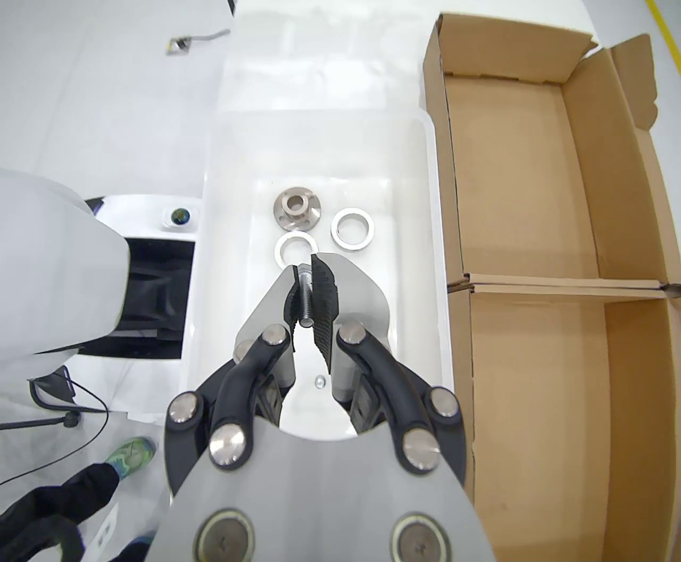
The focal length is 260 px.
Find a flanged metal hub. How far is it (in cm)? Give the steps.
Pixel: (297, 209)
Opposite edges: (273, 208), (320, 209)
Span in pixels = sqrt((320 - 273)^2 + (209 - 208)^2) = 47 px
True span: about 5.5 cm
Depth = focal length * true span / span in pixels = 260 * 5.5 / 47 = 30.4 cm
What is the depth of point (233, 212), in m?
0.282
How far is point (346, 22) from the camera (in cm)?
35.9
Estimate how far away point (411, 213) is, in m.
0.283
